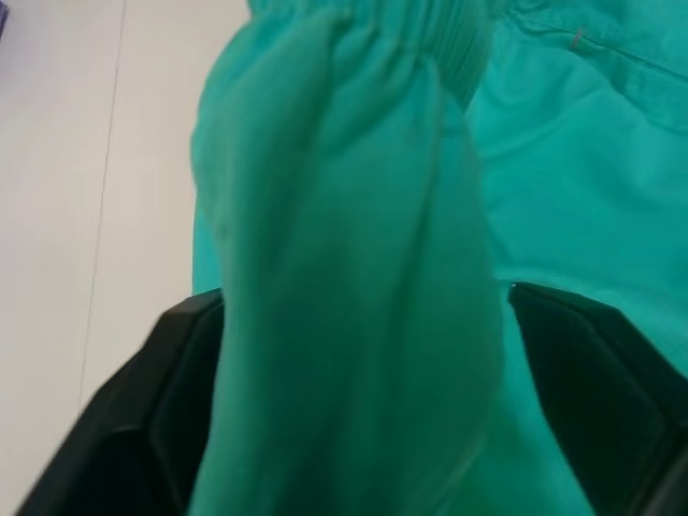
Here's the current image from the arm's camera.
> Report the depth value at the spot at [153, 383]. Give it in cm. Answer in a sentence.
From the viewpoint of this photo, the spot at [153, 383] is 6.2 cm away.
> Report the depth value at the spot at [60, 454]. Give it in cm. Answer in a sentence.
From the viewpoint of this photo, the spot at [60, 454] is 5.8 cm away.
> Report the depth value at the spot at [174, 330]. Give it in cm. Answer in a sentence.
From the viewpoint of this photo, the spot at [174, 330] is 7.1 cm away.
> Report the depth value at the spot at [127, 172]. Give it in cm. Answer in a sentence.
From the viewpoint of this photo, the spot at [127, 172] is 28.0 cm away.
